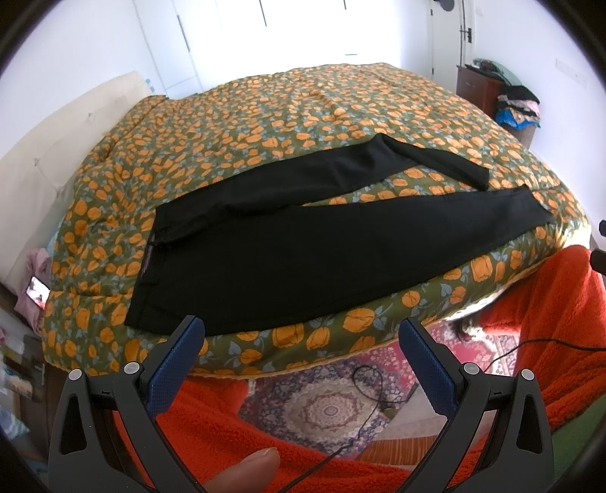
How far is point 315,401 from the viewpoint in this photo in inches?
23.86

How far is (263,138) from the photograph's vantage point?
26.18 inches

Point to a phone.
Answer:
[38, 292]

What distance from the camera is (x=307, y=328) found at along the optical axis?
1.016 feet

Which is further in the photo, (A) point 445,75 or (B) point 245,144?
(A) point 445,75

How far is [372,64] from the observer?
49.73 inches

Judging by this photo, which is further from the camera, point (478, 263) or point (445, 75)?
point (445, 75)

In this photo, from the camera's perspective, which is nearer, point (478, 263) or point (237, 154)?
point (478, 263)

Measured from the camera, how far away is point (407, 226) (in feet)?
1.171

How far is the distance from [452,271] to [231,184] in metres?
0.501

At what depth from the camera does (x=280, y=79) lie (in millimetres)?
1158

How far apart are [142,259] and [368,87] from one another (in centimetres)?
112.9

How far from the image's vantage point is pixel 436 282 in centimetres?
28.6

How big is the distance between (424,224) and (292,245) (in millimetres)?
226

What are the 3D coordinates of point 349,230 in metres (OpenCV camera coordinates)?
(0.080, -0.033, 0.376)

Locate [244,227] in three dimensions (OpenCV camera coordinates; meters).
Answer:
(-0.100, -0.041, 0.412)

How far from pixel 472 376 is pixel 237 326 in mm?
306

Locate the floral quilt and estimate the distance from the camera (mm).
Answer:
(264, 124), 730 mm

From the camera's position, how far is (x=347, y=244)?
35.9 cm
